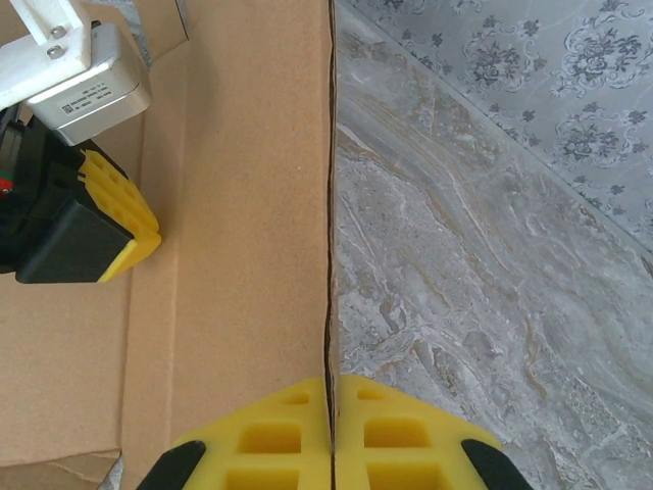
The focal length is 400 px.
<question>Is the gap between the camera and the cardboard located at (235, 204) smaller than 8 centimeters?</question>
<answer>no</answer>
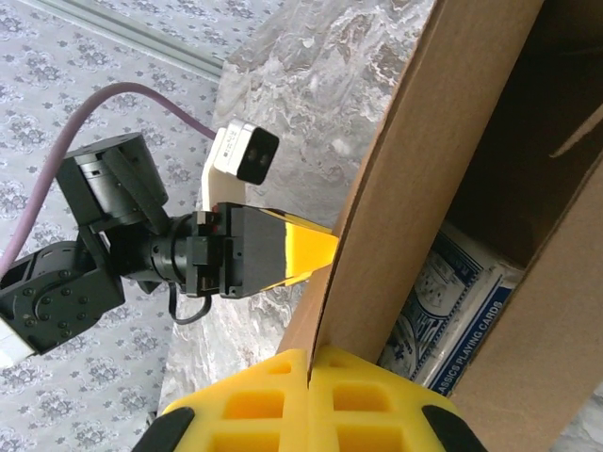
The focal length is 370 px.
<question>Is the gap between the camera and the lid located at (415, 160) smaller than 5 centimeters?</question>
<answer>no</answer>
